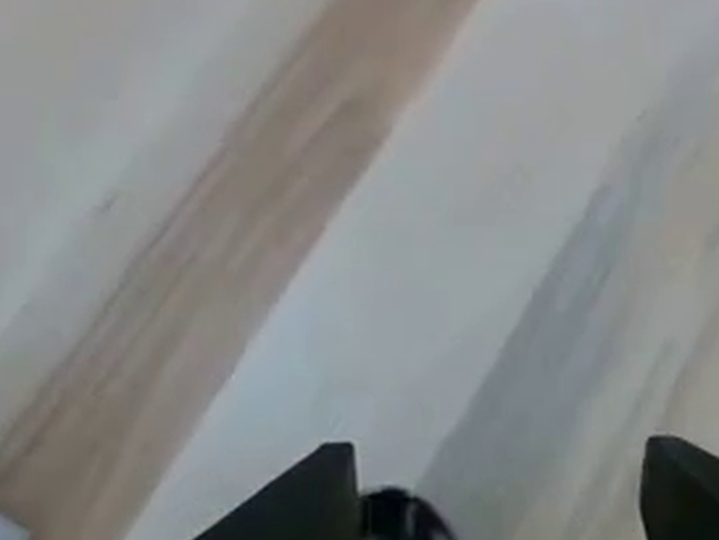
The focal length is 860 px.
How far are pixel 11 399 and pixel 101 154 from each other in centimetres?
5.5

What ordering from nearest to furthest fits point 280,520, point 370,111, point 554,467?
point 280,520
point 554,467
point 370,111

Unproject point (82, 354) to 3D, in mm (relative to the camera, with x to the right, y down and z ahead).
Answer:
(-57, 18, 180)

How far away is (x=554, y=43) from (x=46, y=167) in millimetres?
114

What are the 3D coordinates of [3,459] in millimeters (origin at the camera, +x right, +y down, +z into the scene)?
(-72, 39, 176)

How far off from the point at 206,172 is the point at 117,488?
69 mm

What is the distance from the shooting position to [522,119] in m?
0.19

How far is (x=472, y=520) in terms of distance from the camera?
167 mm

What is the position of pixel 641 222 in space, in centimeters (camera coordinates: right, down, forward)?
(6.1, -1.0, 18.0)

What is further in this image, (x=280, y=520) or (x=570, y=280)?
(x=570, y=280)

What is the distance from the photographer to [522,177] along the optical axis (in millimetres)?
184

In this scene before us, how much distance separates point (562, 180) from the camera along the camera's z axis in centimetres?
18.4

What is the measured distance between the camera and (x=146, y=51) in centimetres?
19.6

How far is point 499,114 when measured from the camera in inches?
7.40

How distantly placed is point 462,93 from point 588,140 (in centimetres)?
3.0

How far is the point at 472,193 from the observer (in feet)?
0.60

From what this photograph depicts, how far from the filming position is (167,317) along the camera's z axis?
0.595ft

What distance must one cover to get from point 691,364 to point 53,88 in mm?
150

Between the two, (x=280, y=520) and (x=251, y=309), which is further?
(x=251, y=309)

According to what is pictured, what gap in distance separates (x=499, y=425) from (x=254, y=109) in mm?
86

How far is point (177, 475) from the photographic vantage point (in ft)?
0.57

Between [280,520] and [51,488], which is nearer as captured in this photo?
[280,520]

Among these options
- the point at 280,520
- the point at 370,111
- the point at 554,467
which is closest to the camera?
the point at 280,520
